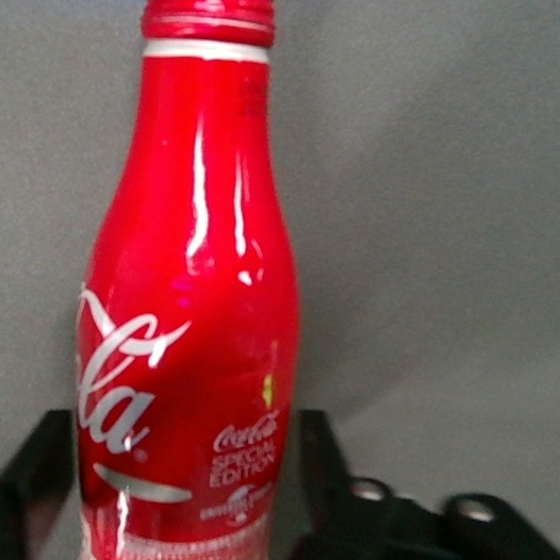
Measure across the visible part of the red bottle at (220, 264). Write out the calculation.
Physical span ~ 4.2 cm
Endpoints: (89, 263), (293, 266)
Apparent span = sqrt((293 - 89)**2 + (266 - 263)**2) = 204 px
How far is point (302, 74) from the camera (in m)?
0.144
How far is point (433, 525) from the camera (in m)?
0.101
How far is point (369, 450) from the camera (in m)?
0.167
